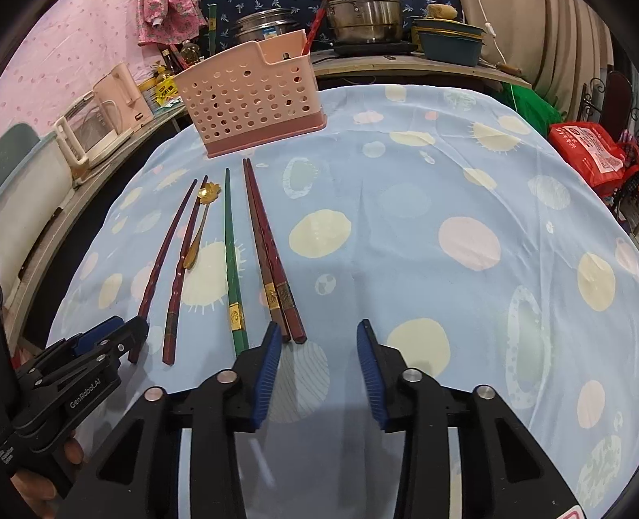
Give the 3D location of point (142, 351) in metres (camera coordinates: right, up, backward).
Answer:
(-0.138, -0.070, -0.150)

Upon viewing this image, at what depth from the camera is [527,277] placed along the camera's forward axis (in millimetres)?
120

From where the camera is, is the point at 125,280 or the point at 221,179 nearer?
the point at 125,280

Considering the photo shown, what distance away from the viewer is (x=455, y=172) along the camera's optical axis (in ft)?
0.63

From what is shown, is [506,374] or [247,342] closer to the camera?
[506,374]

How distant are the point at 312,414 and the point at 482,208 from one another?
0.18 m

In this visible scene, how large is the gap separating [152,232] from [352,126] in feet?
0.92

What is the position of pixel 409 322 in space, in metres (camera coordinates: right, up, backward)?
(0.048, -0.034, -0.127)

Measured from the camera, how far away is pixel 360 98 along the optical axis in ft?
1.08

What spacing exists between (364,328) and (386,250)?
2.61 inches

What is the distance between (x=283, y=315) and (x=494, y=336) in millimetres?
123

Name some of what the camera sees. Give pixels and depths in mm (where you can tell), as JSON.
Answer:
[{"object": "gold spoon", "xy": [192, 254], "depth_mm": 198}, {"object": "glass kettle", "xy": [91, 124]}, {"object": "red bag", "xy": [590, 153]}, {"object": "pink perforated holder", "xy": [253, 103], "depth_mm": 271}]

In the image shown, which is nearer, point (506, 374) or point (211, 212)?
point (506, 374)

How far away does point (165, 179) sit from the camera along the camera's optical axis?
33.2 centimetres

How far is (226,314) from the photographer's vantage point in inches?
6.19

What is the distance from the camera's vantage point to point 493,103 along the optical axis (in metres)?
0.26

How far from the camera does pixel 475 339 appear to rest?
0.11 metres

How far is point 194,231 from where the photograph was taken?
22.4 cm
